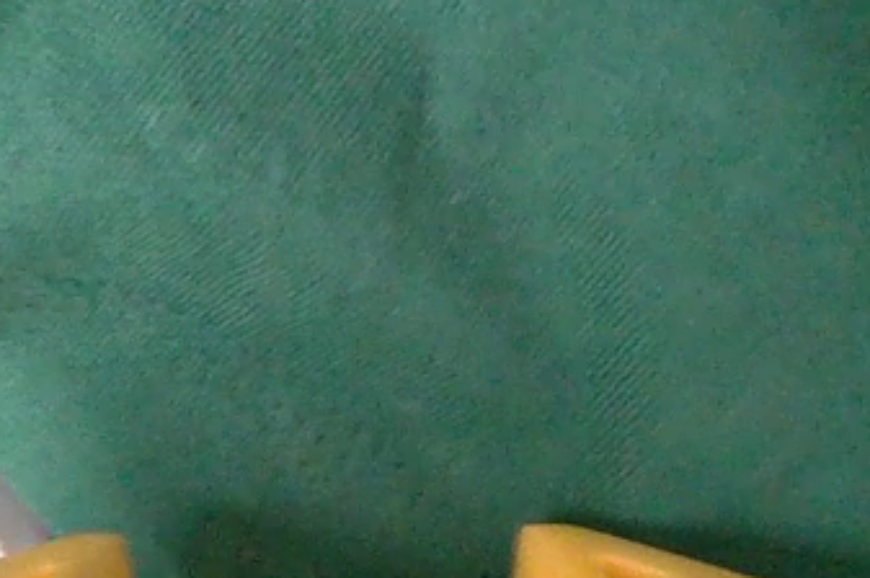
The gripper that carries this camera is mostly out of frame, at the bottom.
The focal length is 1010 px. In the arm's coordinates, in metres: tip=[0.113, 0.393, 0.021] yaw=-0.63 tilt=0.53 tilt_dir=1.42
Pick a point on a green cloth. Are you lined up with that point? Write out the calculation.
Green cloth: pixel (393, 65)
Spot straight below the gripper: (325, 576)
Gap right in the image ≈ 0.009 m
Gap up in the image ≈ 0.046 m
Image right, in the arm's axes = (cos(yaw), sin(yaw)) = (cos(-0.63), sin(-0.63)) = (0.808, -0.589)
Image up, in the arm's axes = (-sin(yaw), cos(yaw)) = (0.589, 0.808)
Move = gap right * image right + gap up * image up = 0.009 * (0.808, -0.589) + 0.046 * (0.589, 0.808) = (0.034, 0.032) m
New position = tip + move = (0.113, 0.393) + (0.034, 0.032) = (0.147, 0.425) m
Distance to move = sqrt(0.034^2 + 0.032^2) = 0.047 m
Lined up (within 0.02 m)? 0.047 >= 0.02, so no
